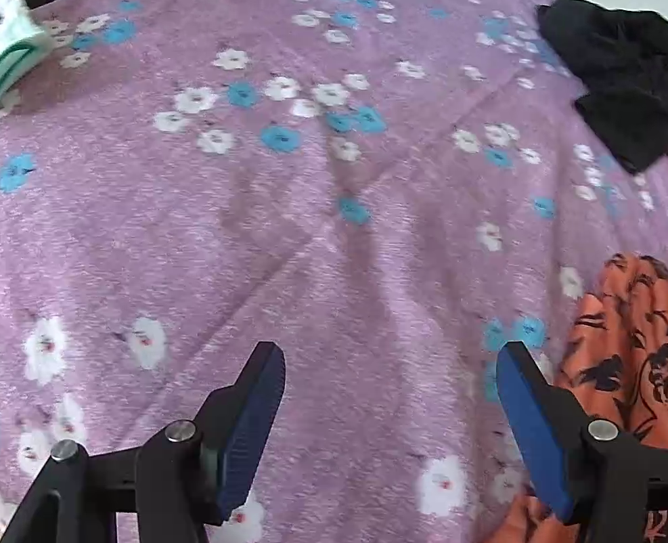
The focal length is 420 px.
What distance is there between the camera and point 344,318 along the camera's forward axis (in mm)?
191

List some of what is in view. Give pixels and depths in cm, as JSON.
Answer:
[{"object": "purple floral bedsheet", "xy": [268, 211], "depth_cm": 20.5}, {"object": "crumpled black garment", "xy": [627, 81], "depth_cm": 37.7}]

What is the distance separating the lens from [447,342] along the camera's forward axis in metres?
0.195

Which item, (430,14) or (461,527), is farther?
(430,14)

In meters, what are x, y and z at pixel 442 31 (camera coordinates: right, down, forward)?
(0.109, -0.254, 0.378)

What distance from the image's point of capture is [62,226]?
0.539 ft

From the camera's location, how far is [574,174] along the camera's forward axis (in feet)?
1.093

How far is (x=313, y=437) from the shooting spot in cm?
16.1

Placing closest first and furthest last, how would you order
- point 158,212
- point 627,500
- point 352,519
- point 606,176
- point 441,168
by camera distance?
point 627,500 < point 352,519 < point 158,212 < point 441,168 < point 606,176

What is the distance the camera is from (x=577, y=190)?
322 mm

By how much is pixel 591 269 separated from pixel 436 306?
6.45 inches

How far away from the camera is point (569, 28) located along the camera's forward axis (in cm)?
40.0

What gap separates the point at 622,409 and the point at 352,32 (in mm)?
351

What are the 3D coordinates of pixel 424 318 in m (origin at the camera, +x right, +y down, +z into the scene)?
(0.044, 0.023, 0.200)

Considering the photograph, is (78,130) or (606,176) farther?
(606,176)

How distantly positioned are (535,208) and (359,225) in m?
0.153

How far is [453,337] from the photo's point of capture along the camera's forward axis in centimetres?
19.9

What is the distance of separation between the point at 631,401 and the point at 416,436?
0.419ft
